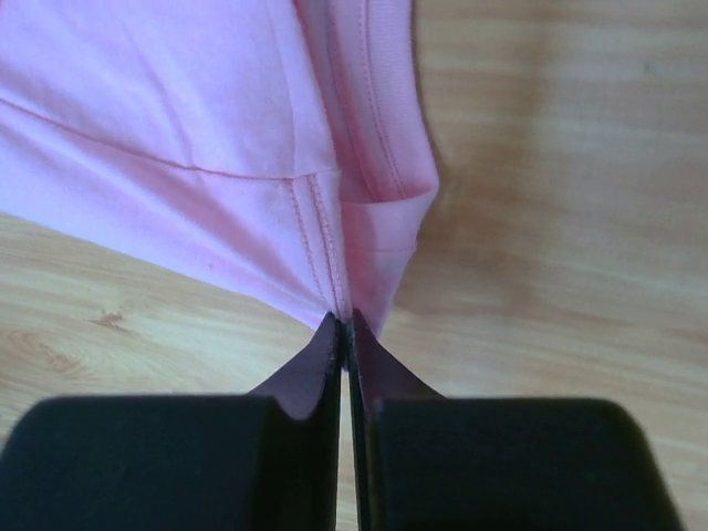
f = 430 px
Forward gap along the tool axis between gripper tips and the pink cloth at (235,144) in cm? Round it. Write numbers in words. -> five centimetres
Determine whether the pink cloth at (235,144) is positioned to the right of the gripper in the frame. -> nope
